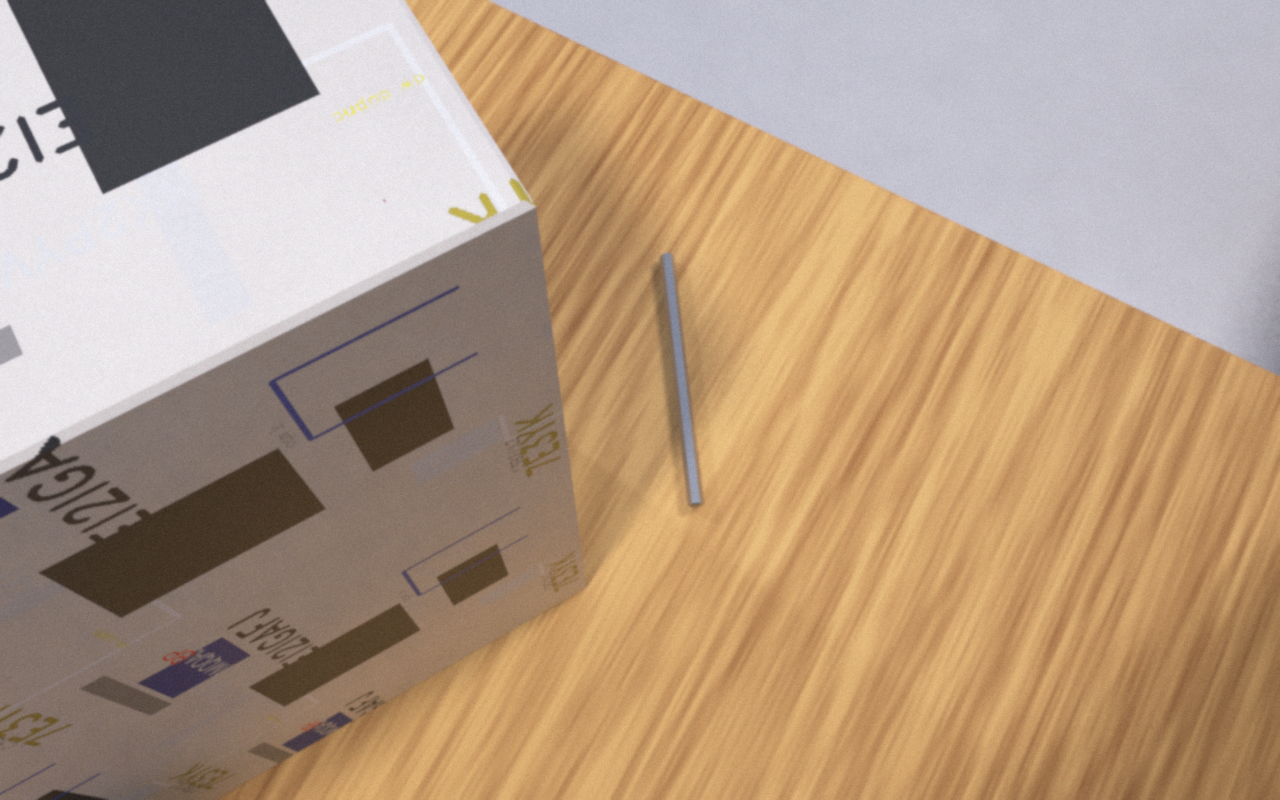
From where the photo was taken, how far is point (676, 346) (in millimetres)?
294

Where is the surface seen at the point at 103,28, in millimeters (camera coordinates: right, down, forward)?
(-56, -38, 129)

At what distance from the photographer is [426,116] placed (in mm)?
125

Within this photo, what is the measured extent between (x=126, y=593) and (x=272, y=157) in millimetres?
59

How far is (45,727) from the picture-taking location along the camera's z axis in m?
0.171

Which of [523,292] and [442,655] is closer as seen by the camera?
[523,292]

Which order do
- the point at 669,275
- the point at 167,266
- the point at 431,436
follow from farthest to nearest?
the point at 669,275
the point at 431,436
the point at 167,266

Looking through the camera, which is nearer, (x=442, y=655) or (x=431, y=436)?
(x=431, y=436)

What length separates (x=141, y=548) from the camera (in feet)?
0.460

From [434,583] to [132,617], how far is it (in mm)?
63

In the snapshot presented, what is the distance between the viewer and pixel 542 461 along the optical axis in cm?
18.8

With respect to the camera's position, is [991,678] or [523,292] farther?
[991,678]

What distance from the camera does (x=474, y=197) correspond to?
12.2 cm

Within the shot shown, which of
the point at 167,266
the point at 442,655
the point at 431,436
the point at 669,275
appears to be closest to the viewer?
the point at 167,266

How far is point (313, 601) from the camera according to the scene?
186 millimetres

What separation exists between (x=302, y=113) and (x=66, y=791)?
0.433ft

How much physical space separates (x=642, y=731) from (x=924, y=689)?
0.061 meters

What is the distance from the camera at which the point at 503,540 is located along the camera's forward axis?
212 millimetres

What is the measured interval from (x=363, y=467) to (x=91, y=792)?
0.097 metres

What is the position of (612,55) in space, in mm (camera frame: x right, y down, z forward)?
(-32, -404, 1463)

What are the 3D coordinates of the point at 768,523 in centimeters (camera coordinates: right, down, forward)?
(2.9, 2.8, 28.2)

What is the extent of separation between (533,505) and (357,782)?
94 millimetres

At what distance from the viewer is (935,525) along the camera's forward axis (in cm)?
28.2
